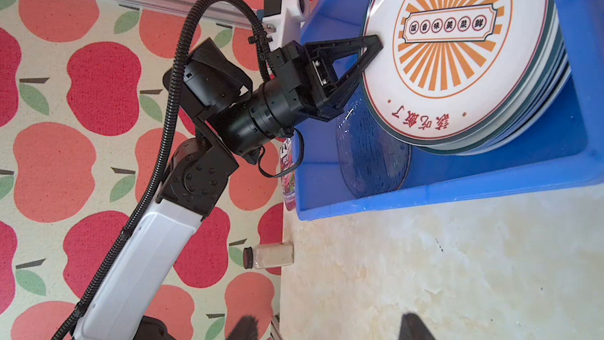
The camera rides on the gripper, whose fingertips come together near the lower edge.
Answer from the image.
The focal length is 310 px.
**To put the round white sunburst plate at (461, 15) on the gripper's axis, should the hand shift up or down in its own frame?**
You'd move up.

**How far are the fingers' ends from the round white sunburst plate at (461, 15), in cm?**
That's about 25.5 cm.

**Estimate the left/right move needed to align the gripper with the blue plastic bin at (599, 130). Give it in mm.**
Probably 112 mm right.

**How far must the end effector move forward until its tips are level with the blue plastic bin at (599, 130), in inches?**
About 2.2 in, forward only.

